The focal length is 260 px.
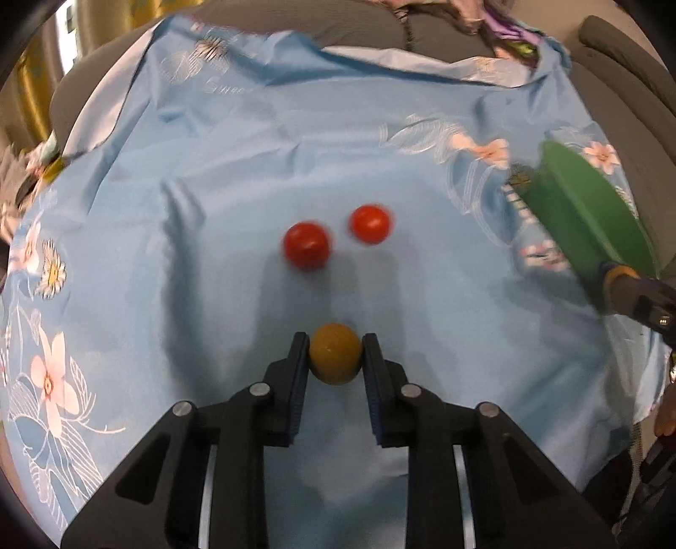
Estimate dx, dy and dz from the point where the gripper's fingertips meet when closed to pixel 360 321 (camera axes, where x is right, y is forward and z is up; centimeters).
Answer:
(1.3, 2.5, 0.7)

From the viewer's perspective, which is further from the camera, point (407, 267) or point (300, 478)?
point (407, 267)

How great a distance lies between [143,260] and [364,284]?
147 mm

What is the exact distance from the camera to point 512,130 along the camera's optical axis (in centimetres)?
35.7

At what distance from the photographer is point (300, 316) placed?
0.503 feet

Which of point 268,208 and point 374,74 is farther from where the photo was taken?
point 374,74

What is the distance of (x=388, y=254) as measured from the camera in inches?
7.15

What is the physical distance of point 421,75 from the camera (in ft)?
1.313

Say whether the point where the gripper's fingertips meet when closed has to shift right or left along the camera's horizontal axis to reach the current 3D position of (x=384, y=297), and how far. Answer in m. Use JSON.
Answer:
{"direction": "right", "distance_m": 0.029}

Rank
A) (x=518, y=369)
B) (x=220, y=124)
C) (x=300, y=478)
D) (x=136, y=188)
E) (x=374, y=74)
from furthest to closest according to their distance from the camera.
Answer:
(x=374, y=74), (x=220, y=124), (x=136, y=188), (x=518, y=369), (x=300, y=478)

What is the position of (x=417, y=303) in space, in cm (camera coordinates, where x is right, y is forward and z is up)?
(5.2, 16.4, -1.8)

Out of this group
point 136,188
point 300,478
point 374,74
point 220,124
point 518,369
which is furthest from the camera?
point 374,74

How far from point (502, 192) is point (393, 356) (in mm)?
178

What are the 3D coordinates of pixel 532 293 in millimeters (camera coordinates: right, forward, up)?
(156, 165, -14)

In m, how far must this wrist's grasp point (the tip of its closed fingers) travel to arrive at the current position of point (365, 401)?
0.038

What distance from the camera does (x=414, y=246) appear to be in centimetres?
18.7

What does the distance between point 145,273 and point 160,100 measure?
0.324 meters

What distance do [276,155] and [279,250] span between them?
84 mm

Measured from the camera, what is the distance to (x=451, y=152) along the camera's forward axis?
226 millimetres

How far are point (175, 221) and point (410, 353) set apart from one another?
181 mm

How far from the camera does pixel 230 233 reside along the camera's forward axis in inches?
7.06

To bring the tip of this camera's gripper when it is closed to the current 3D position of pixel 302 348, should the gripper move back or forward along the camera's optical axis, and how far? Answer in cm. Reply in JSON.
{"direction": "back", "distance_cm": 2.5}

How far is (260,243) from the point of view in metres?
0.177

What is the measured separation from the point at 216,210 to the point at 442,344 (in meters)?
0.195

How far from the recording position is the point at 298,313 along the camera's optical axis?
0.506 ft

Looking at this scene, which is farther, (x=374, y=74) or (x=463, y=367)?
(x=374, y=74)

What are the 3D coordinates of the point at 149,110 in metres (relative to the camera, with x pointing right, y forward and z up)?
(-0.290, 0.253, 0.253)
